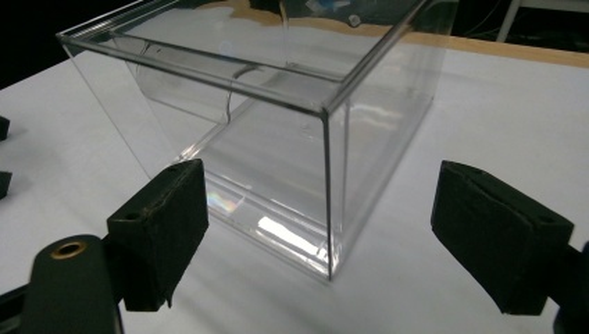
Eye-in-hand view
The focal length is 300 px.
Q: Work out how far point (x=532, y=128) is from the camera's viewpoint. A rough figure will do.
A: 23 centimetres
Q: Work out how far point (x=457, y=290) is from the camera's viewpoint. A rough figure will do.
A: 15 centimetres
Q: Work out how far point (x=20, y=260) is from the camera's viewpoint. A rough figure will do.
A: 20 centimetres
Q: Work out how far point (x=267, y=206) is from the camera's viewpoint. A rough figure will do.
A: 20 centimetres
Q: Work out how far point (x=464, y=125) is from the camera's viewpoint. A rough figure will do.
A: 24 centimetres
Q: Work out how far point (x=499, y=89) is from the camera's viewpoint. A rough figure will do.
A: 27 centimetres
